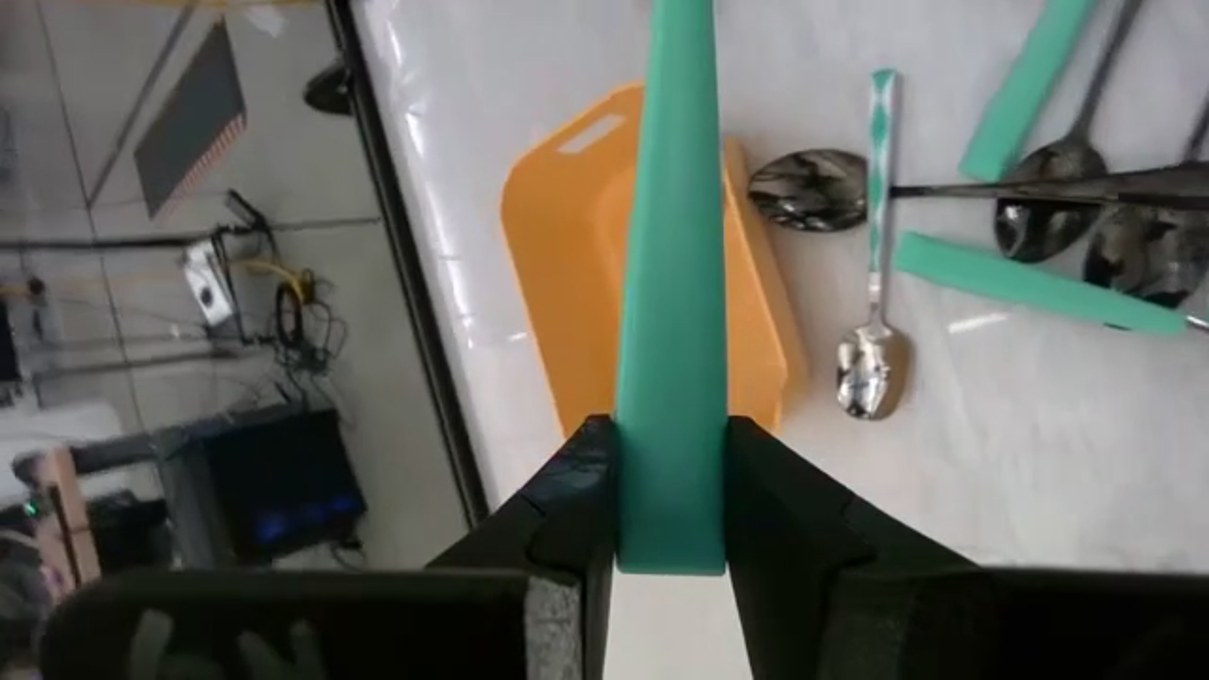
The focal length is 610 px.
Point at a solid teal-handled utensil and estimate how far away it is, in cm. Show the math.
Location: (669, 414)
Endpoints: (624, 287), (724, 287)
Apparent span = 724 - 624 = 100 px
Real span ≈ 1.7 cm
Depth = focal length · real span / apparent span = 610 · 1.7 / 100 = 10.4 cm
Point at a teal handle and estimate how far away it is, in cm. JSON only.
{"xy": [958, 267], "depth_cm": 28.7}
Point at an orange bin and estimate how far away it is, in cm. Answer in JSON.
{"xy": [569, 189], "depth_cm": 39.9}
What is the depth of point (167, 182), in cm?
330.3
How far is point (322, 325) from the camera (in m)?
2.47
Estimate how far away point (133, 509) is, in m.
2.17
